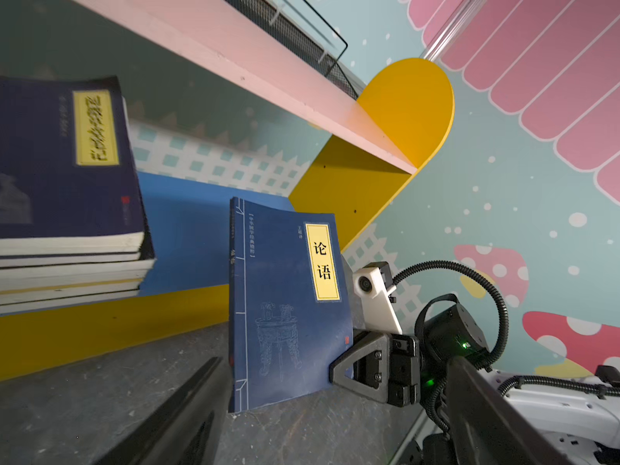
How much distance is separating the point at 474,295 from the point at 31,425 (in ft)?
2.726

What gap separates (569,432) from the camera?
11.66 inches

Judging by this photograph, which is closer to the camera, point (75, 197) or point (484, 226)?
point (75, 197)

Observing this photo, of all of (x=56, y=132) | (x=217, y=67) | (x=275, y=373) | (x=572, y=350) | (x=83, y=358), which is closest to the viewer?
(x=217, y=67)

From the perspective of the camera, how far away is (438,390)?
0.323 metres

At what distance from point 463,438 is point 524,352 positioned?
0.749 meters

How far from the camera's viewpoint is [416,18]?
2.191 feet

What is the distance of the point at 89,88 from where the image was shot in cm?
30.0

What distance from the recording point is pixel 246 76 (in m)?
0.191

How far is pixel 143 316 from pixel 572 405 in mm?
600

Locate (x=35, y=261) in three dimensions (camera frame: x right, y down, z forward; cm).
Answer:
(-21.4, 2.1, 23.0)

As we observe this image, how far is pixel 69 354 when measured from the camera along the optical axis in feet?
1.193

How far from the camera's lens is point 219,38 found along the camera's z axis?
0.648 feet

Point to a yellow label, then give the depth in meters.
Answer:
(322, 264), 0.301 meters

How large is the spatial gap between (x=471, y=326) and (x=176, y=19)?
1.334 feet

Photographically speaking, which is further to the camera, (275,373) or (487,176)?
(487,176)

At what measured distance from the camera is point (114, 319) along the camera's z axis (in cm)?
41.1

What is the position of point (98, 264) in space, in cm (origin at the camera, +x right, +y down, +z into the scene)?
(-19.0, 2.7, 25.9)
